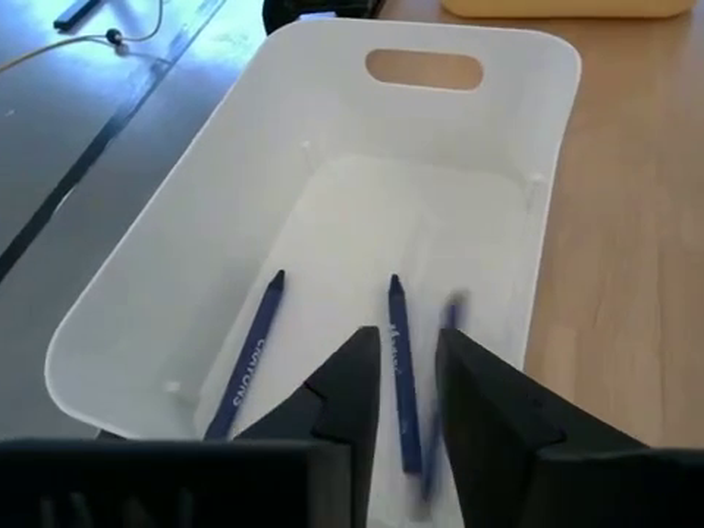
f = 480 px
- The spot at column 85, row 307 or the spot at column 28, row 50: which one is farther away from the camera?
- That's the spot at column 28, row 50.
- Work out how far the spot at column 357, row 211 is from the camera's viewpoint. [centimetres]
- 25.8 cm.
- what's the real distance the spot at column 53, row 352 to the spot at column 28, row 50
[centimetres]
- ~255.7 cm
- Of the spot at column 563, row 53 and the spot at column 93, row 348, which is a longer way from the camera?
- The spot at column 563, row 53 sits farther back.
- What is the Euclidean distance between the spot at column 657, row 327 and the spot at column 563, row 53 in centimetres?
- Around 12.4 cm.
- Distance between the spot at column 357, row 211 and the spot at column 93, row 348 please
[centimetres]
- About 14.5 cm apart.
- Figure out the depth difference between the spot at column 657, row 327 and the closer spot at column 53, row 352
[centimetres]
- It's 5.6 cm deeper.
